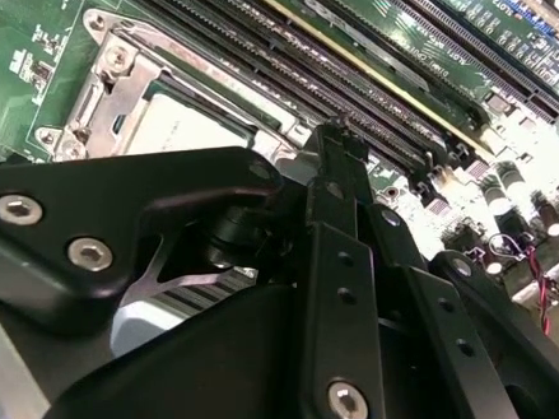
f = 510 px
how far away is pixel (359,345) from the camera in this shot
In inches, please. 3.0 in
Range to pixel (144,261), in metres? 0.097 m
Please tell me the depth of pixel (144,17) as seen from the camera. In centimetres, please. 16.9 cm
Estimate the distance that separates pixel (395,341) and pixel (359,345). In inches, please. 0.7 in
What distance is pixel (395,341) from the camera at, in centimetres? 9.1 cm
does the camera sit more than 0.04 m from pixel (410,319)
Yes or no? Yes
